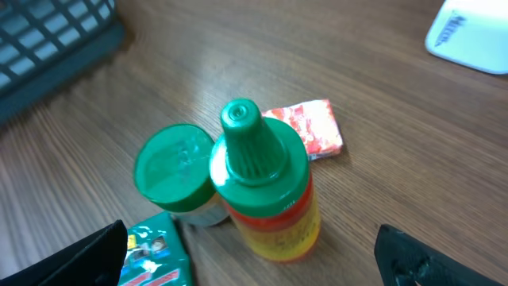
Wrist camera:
Operator: Lowering the maximum range of a depth filter until one of the red packet @ <307, 116> or the bottle @ <259, 171> is dropped, which goes first?
Robot: the red packet
Operator: After exchanging the positions of the red packet @ <307, 116> and the bottle @ <259, 171>, would the camera see the bottle @ <259, 171> as the more distant of the two?
Robot: yes
